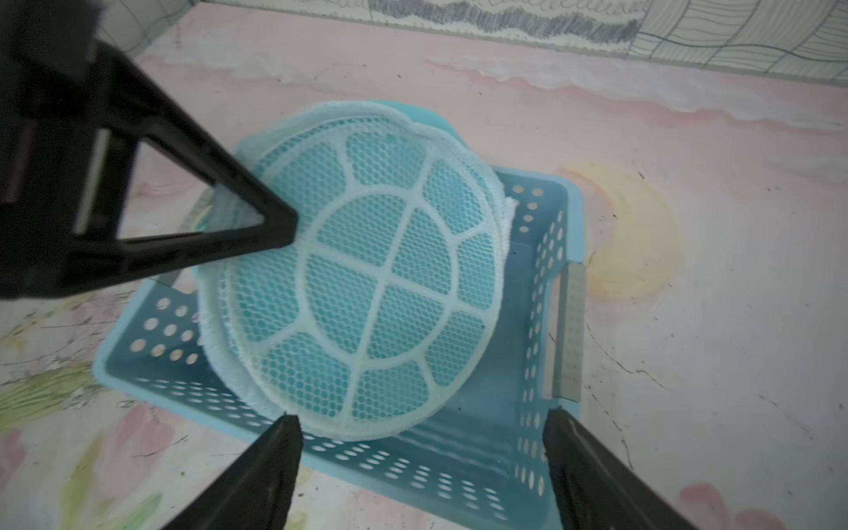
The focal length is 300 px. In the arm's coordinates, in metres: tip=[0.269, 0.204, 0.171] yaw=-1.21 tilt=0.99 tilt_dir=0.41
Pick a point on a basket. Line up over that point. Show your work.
Basket: pixel (463, 466)
Going straight down, the gripper lands at: (435, 436)
Offset right in the picture ≈ 0.020 m
Offset up in the picture ≈ -0.018 m
Picture right, in the arm's axes = (cos(yaw), sin(yaw)) = (cos(-1.21), sin(-1.21)) = (0.353, -0.936)
Picture up, in the arm's axes = (-sin(yaw), cos(yaw)) = (0.936, 0.353)
Move = offset right · picture right + offset up · picture up = 0.020 · (0.353, -0.936) + (-0.018) · (0.936, 0.353) = (-0.010, -0.025) m
Target = tip + move = (0.269, 0.204) + (-0.010, -0.025) = (0.259, 0.179) m
Length of the move = √((-0.010)² + (-0.025)²) = 0.027 m
Lined up already (within 0.02 m)? 0.027 ≥ 0.02, so no
